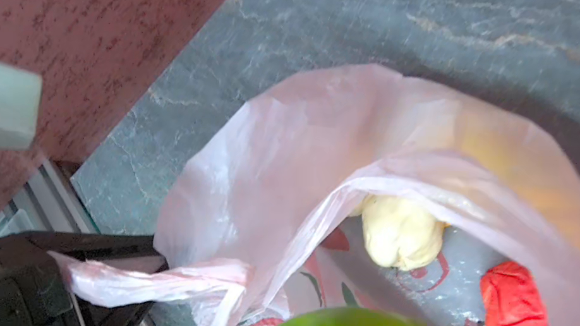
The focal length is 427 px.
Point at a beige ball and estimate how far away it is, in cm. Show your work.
Location: (403, 233)
Edge pixels: (362, 227), (442, 241)
Size in pixels = √((442 - 362)² + (241 - 227)²) = 81 px
Real size ≈ 6.3 cm
Depth = focal length · real size / size in pixels = 427 · 6.3 / 81 = 33.2 cm
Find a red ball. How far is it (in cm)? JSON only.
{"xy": [515, 312], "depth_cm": 28.7}
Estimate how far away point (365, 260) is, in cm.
38.8
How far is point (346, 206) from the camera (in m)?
0.231
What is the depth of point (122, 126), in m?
0.531
